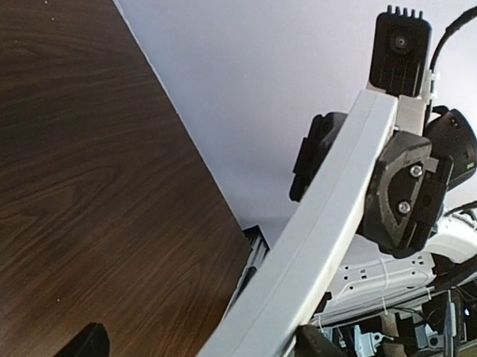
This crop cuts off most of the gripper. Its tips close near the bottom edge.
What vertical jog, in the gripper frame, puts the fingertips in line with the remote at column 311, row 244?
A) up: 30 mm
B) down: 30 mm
A
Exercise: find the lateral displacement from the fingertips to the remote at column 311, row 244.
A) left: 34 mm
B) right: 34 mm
B
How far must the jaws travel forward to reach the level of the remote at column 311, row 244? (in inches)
0.5 in.
